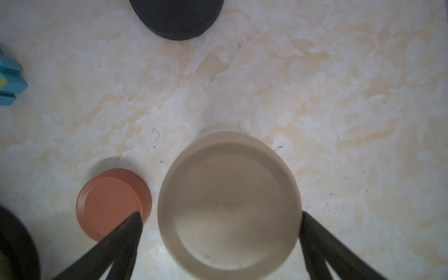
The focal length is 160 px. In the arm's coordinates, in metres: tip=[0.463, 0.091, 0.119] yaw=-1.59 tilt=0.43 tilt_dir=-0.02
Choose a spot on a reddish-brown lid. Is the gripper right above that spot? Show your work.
Reddish-brown lid: at (115, 194)
Going straight down, the gripper lands at: (219, 223)
Offset right in the image ≈ -0.121 m
Offset up in the image ≈ -0.018 m (as if seen from straight overhead; perspective puts the point's pixel above the landing spot)
Image right, in the arm's axes = (cos(yaw), sin(yaw)) = (cos(-1.59), sin(-1.59)) = (-0.019, -1.000)
Image up, in the arm's axes = (-sin(yaw), cos(yaw)) = (1.000, -0.019)
Move = offset right × image right + offset up × image up = -0.121 × (-0.019, -1.000) + (-0.018) × (1.000, -0.019) = (-0.016, 0.121) m
New position = tip + move = (0.463, 0.091) + (-0.016, 0.121) = (0.447, 0.212) m
Distance to move = √((-0.016)² + 0.121²) = 0.122 m
Lined up (within 0.02 m)? 0.122 ≥ 0.02, so no
